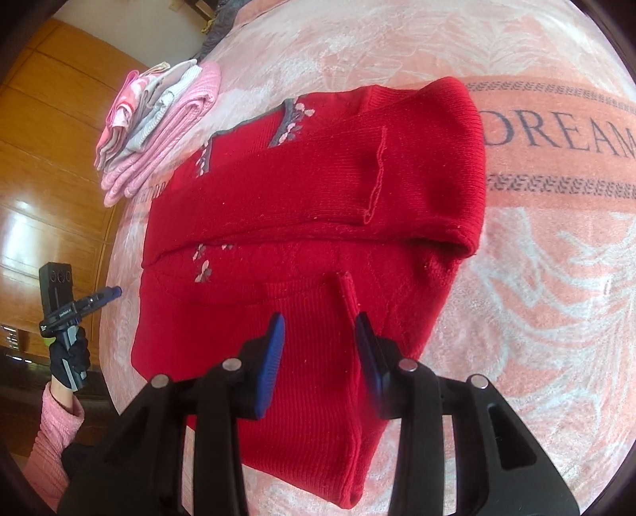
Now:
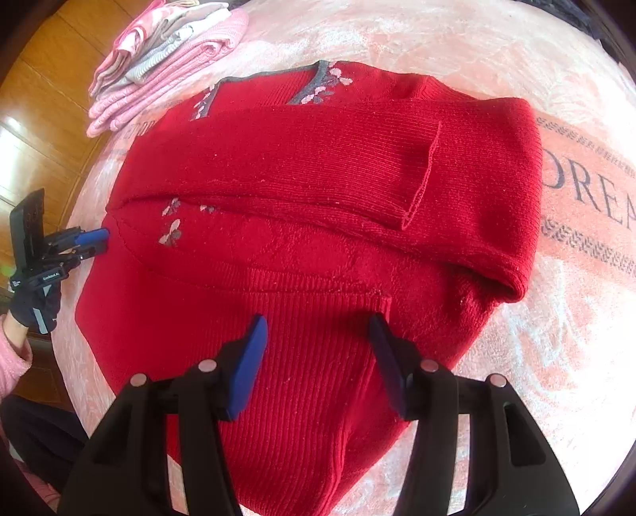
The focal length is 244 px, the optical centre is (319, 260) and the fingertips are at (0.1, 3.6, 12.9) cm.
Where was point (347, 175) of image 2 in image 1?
[320, 194]
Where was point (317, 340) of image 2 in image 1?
[321, 325]
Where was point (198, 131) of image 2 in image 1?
[204, 186]
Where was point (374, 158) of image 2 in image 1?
[338, 174]
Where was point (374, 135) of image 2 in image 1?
[335, 156]
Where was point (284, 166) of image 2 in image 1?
[274, 199]
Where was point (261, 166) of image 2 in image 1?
[259, 204]
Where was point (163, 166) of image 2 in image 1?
[184, 220]
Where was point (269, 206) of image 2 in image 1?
[271, 233]
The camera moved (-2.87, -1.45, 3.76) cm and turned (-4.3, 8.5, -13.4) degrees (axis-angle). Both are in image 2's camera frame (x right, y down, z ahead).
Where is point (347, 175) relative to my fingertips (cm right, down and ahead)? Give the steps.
Same point in image 1: (320, 194)
Lens distortion: small
With the camera's turn undone = (320, 194) rotated by (4.3, -8.5, 13.4) degrees = (301, 171)
Shift in x = 301 - 347 = -46 px
Pixels from centre = 301 - 319 = -18 px
Depth = (focal length × move right - pixels from centre × move ahead) / shift = (244 × (-2.87) - (-18) × 3.76) / (-46) = (-700.28 - (-67.68)) / (-46) = -632.6 / (-46) = 13.8 cm
Right of the camera ≈ 1.6 cm
Down from the camera ≈ -5.0 cm
From the fingertips = (right, down, depth) - fingertips = (1.6, -5.0, 13.8) - (0.1, 3.6, 12.9) = (1.5, -8.6, 0.9) cm
Between the fingers? no
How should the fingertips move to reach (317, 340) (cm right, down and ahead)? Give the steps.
Same point in image 1: (321, 325)
Lens distortion: small
With the camera's turn undone = (321, 325) rotated by (4.3, -8.5, 13.4) degrees = (272, 301)
Shift in x = 272 - 317 = -45 px
Pixels from centre = 272 - 319 = -47 px
Depth = (focal length × move right - pixels from centre × move ahead) / shift = (244 × (-2.87) - (-47) × 3.76) / (-45) = (-700.28 - (-176.72)) / (-45) = -523.56 / (-45) = 11.6 cm
Right of the camera = (x - centre x) × depth / focal length = (317 - 319) × 11.6 / 244 = -0.1 cm
Down from the camera = (y - centre y) × depth / focal length = (340 - 260) × 11.6 / 244 = 3.8 cm
From the fingertips = (right, down, depth) - fingertips = (-0.1, 3.8, 11.6) - (0.1, 3.6, 12.9) = (-0.2, 0.2, -1.3) cm
Between the fingers? yes
